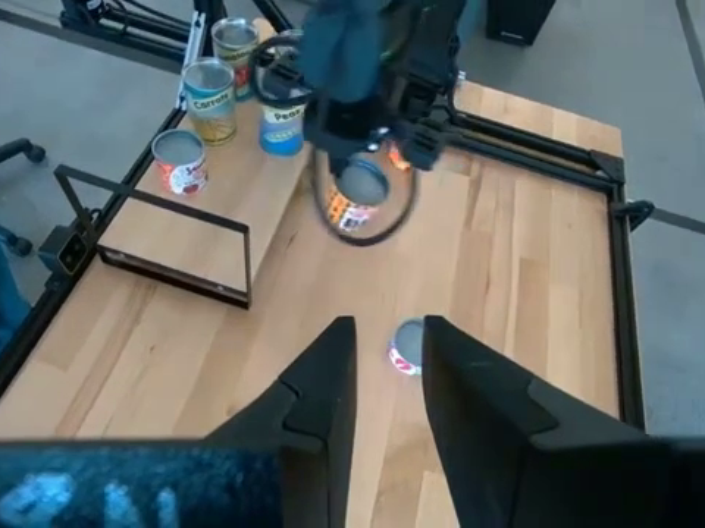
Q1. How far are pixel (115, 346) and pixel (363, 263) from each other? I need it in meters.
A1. Approximately 0.34 m.

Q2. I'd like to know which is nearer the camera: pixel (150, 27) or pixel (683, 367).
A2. Closer: pixel (150, 27)

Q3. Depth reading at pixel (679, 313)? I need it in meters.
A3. I'd say 1.82 m.

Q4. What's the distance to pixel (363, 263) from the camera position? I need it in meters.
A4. I'd estimate 0.68 m.

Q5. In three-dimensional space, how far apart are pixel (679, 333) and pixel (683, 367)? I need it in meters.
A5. It's about 0.13 m.

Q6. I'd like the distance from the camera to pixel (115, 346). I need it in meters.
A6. Around 0.56 m.

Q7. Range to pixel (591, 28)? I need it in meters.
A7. The depth is 2.84 m.

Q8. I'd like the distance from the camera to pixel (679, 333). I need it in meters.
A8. 1.77 m, roughly.

